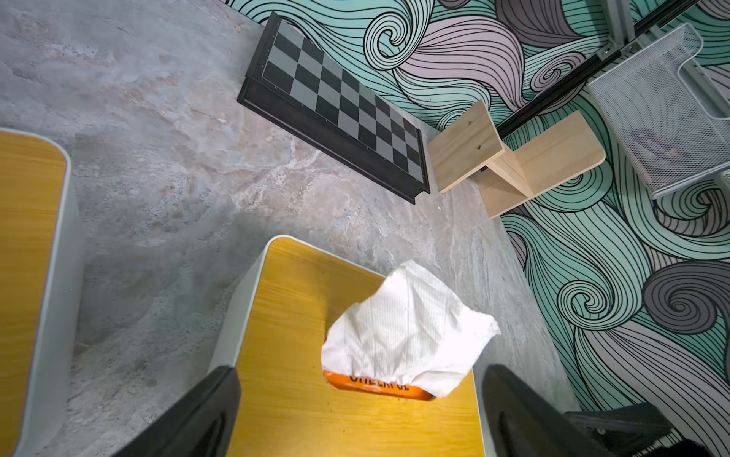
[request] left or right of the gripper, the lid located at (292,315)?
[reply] left
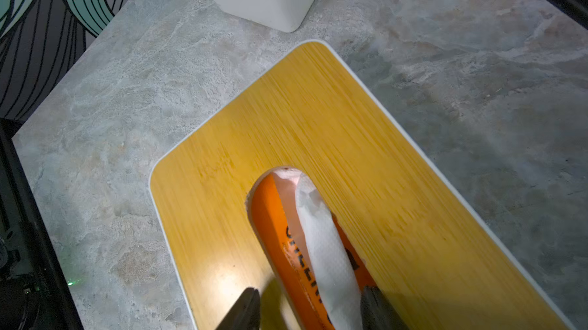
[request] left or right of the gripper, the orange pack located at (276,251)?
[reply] left
